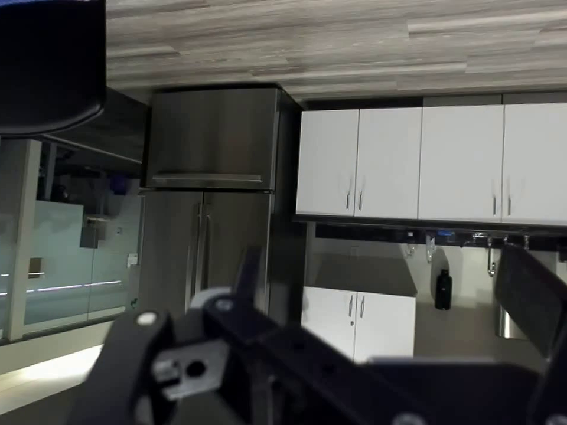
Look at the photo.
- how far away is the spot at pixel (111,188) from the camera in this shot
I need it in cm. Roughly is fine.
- Depth: 583 cm.
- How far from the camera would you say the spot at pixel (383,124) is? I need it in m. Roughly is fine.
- 2.97 m.
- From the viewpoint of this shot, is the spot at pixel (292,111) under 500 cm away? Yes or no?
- yes
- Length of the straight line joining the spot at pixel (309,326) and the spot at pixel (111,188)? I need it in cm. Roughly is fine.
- Estimated: 374 cm.
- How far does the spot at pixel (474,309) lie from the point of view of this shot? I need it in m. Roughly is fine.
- Around 3.26 m.
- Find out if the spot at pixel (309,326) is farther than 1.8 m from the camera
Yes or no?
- yes
